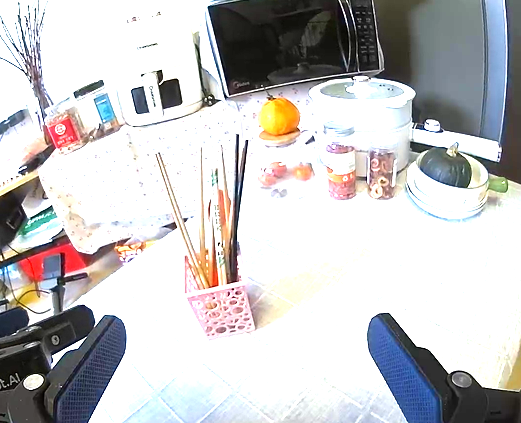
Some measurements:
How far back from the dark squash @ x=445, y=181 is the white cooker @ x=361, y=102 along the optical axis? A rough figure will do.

Roughly 7 cm farther from the camera.

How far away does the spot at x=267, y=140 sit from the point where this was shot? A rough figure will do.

Around 57 cm.

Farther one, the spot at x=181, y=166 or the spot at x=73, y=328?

The spot at x=181, y=166, by depth.

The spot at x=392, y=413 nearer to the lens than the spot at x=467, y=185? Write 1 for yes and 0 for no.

1

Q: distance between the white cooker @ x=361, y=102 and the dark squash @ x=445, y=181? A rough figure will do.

About 21 cm.

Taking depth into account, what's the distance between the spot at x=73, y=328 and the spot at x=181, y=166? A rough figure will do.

Around 71 cm.

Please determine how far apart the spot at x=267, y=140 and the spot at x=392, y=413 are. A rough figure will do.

The distance is about 49 cm.

